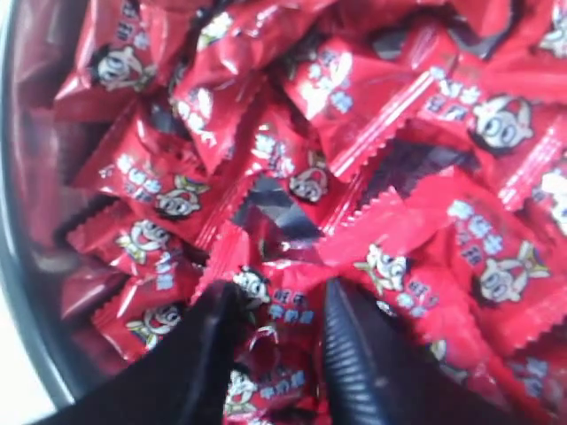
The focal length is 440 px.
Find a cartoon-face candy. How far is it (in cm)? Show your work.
Position in the image: (500, 287)
Edge pixels: (481, 293), (537, 259)
Size in the image = sqrt((537 - 481)^2 + (293 - 259)^2) = 66 px
Actual size: about 1.3 cm
Depth = focal length * actual size / size in the image = 440 * 1.3 / 66 = 8.7 cm
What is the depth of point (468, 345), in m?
0.095
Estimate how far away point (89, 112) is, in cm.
11.2
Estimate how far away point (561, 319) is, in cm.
9.0
